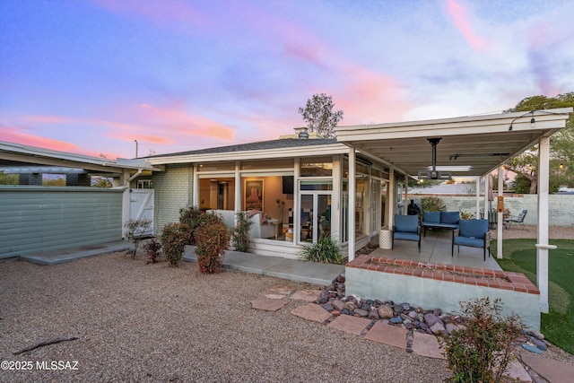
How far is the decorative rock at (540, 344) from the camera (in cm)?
315.8
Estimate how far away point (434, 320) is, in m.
3.658
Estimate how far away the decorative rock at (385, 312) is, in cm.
387.7
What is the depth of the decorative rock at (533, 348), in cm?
306.4
